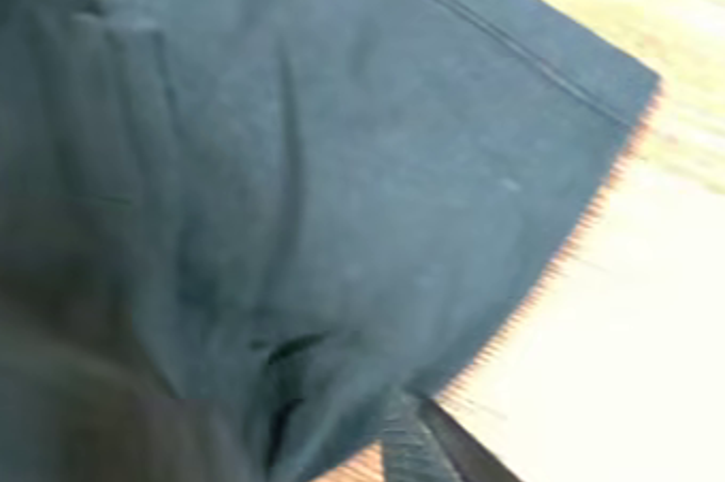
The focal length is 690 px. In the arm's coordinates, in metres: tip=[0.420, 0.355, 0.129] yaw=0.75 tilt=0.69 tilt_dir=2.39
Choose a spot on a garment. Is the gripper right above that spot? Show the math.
Garment: at (77, 94)
Where the gripper would land: (289, 378)
Error right in the image ≈ -0.078 m
Error up in the image ≈ 0.100 m
Image right, in the arm's axes = (cos(yaw), sin(yaw)) = (cos(0.75), sin(0.75)) = (0.732, 0.682)
Image up, in the arm's axes = (-sin(yaw), cos(yaw)) = (-0.682, 0.732)
Move = error right · image right + error up · image up = -0.078 · (0.732, 0.682) + 0.100 · (-0.682, 0.732) = (-0.125, 0.020) m
Target = tip + move = (0.420, 0.355) + (-0.125, 0.020) = (0.295, 0.375) m
Distance to move = √((-0.125)² + 0.020²) = 0.127 m
Lined up (within 0.02 m)? 0.127 ≥ 0.02, so no
